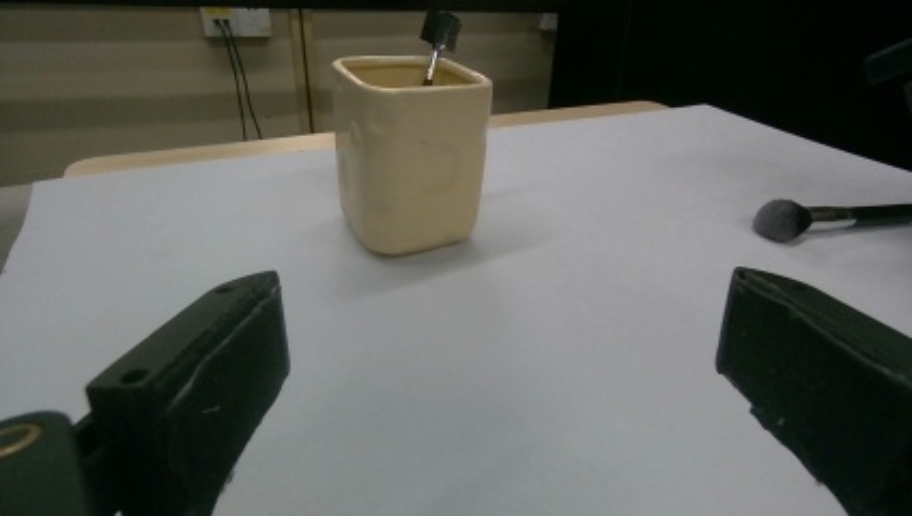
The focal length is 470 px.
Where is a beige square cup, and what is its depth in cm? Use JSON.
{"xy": [411, 151], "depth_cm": 26.4}
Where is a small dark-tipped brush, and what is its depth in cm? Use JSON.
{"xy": [435, 37], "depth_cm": 31.1}
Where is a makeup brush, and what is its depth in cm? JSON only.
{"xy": [816, 218], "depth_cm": 36.7}
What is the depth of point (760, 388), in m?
0.081
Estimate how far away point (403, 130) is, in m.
0.254
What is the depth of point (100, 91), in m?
1.171
